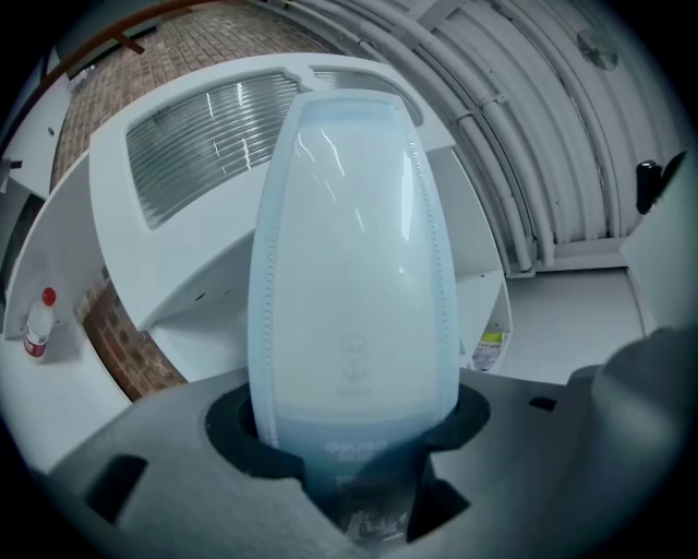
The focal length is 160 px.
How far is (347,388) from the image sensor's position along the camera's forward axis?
0.061 m

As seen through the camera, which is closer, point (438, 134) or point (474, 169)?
point (438, 134)

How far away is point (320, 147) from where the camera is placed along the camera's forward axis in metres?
0.077

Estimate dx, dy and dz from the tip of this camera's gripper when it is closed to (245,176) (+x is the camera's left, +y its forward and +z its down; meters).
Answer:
(0.103, 0.012, -0.147)

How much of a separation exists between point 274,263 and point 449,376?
0.095 metres

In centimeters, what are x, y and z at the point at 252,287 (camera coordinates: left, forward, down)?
(4.2, 6.5, 0.4)

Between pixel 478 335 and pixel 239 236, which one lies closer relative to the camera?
pixel 239 236

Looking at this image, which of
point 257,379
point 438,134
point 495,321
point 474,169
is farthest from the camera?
point 474,169

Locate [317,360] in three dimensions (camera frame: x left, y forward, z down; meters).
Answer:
(0.013, 0.062, 0.034)

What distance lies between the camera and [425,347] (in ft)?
0.215

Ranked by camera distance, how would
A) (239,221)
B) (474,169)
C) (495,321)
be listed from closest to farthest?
(239,221) < (495,321) < (474,169)

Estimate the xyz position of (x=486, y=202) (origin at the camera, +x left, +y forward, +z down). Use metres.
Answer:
(-0.832, 0.779, -0.459)

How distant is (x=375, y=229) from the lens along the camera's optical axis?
7.3 centimetres

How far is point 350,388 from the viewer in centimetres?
6.1

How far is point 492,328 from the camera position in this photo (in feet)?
1.723

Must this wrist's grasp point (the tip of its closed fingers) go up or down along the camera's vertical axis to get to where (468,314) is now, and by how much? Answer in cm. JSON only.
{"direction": "down", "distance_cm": 4.5}

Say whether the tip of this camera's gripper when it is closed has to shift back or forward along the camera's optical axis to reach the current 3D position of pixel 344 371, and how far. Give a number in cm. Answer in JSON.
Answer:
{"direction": "back", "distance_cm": 4.8}

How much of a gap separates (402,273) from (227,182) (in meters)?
0.163

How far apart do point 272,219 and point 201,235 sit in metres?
0.094

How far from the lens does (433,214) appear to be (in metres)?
0.076

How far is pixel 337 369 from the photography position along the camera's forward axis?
0.203 feet

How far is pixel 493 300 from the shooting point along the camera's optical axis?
1.177 feet

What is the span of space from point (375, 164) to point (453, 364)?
0.108 m

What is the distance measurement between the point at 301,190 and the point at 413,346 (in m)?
0.089

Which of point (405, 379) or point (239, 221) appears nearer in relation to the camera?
point (405, 379)

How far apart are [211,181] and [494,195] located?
4.123ft

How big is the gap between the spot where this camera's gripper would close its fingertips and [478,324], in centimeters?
38.1
